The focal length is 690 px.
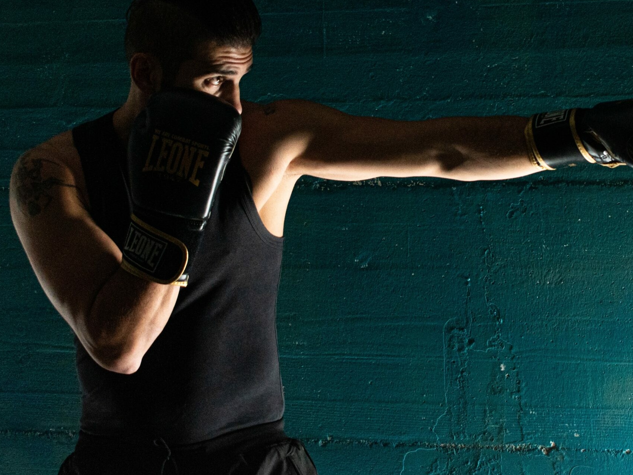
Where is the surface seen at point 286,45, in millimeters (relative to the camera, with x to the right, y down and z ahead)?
(-95, -615, 2225)

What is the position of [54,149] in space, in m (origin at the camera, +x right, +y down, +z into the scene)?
(-0.60, -0.20, 1.65)

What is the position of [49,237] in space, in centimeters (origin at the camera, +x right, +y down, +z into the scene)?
(-55, 0, 149)

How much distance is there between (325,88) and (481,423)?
3.80 ft

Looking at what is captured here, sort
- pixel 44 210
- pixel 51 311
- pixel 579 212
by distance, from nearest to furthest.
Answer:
1. pixel 44 210
2. pixel 579 212
3. pixel 51 311

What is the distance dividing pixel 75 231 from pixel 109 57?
1.08 m

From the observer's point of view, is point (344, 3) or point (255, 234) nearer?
point (255, 234)

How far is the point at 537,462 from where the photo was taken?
2.08 meters

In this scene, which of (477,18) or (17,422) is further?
(17,422)

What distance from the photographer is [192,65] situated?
1.48m

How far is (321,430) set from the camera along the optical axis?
2270 millimetres

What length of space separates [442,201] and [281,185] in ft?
2.10

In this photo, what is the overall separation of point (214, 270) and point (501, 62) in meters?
1.10

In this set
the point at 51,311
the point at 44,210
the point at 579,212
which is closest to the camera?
the point at 44,210

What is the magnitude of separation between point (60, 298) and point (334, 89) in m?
1.10

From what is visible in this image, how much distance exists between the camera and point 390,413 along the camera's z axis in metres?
2.20

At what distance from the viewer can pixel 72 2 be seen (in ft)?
7.84

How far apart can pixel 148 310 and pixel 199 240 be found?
16cm

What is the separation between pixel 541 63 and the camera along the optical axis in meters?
2.02

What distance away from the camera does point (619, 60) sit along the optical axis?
77.1 inches

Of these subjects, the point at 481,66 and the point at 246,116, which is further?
the point at 481,66

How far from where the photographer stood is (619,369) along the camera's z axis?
2.00 metres

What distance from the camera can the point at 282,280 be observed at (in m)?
2.29
